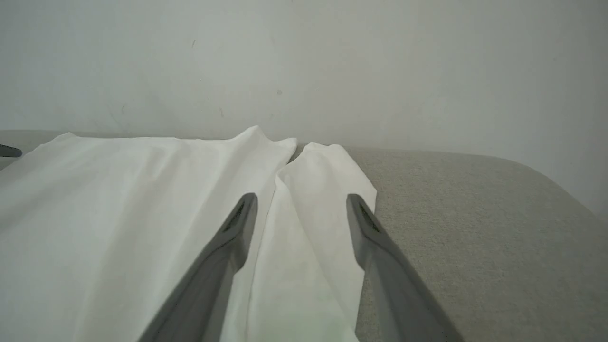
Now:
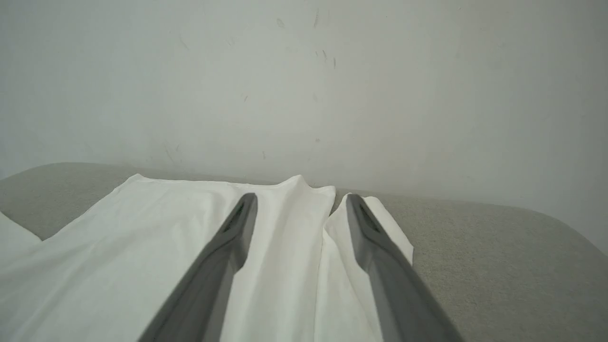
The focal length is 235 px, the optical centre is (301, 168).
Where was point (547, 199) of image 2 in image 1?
[517, 150]
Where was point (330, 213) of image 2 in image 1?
[288, 162]
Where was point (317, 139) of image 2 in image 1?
[279, 92]
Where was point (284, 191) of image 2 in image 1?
[237, 142]
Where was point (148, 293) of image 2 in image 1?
[56, 253]
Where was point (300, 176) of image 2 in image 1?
[257, 128]
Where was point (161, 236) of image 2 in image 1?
[83, 192]
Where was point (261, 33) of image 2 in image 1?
out of view
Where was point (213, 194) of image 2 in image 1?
[154, 148]
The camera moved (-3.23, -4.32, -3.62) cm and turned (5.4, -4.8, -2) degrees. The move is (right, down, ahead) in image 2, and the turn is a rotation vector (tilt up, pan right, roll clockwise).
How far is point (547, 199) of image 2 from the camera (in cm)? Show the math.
Same point in image 1: (517, 150)
Lens distortion: too large to triangulate
Depth by eye ≈ 46.2 cm
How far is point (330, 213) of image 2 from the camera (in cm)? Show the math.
Same point in image 1: (288, 162)
Lens distortion: small
Corrected for the turn = (288, 162) rotated by (-5.4, 4.8, 2) degrees = (308, 184)
Shift in y = 184 - 213 = -29 px
Pixels from centre = 184 - 168 = 16 px
Depth = (focal length · move down - pixels from centre · move ahead) / shift = (235 · (-4.32) - 16 · (-3.62)) / (-29) = (-1015.2 - (-57.92)) / (-29) = -957.28 / (-29) = 33.0 cm
